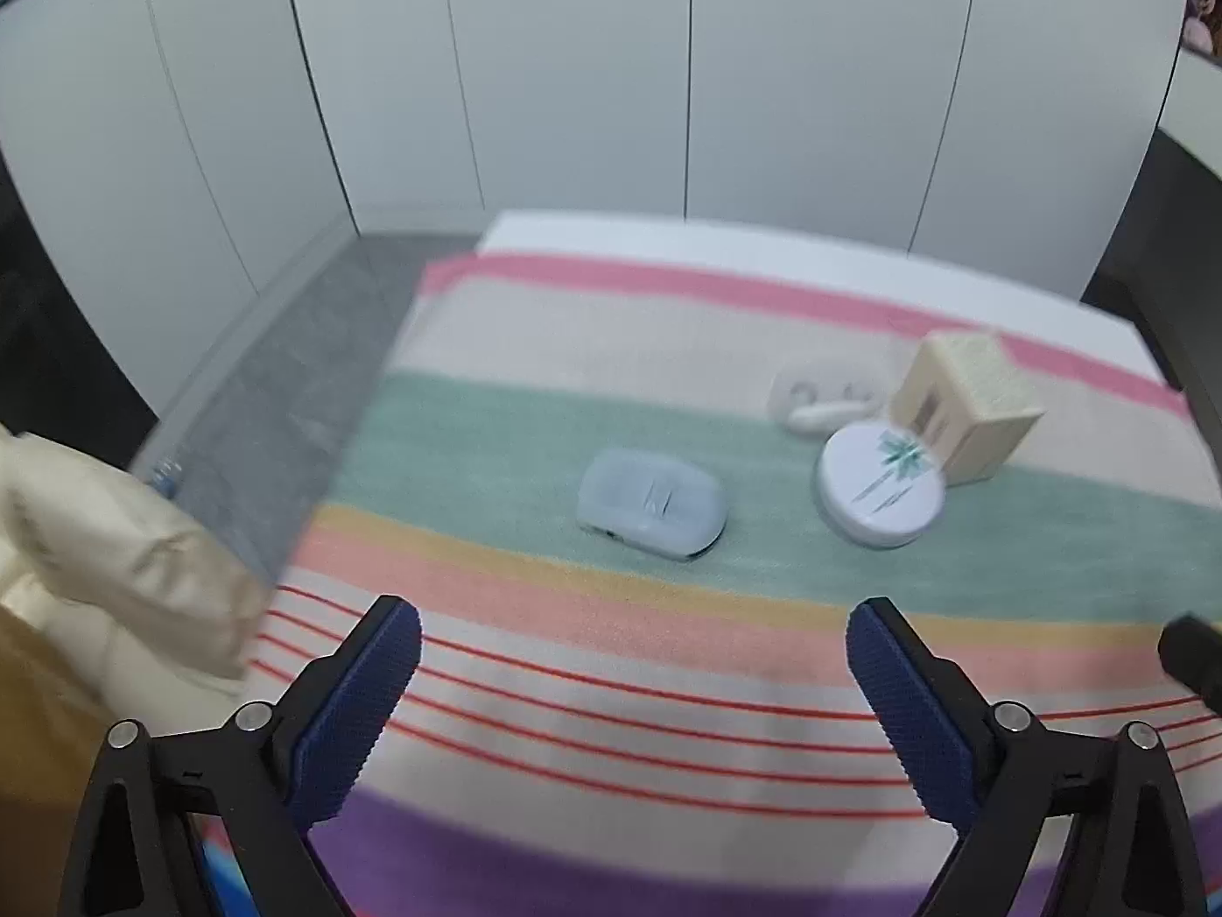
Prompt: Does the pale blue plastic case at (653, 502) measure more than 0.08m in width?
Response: No.

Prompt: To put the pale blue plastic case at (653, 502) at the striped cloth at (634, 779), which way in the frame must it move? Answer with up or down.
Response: Down.

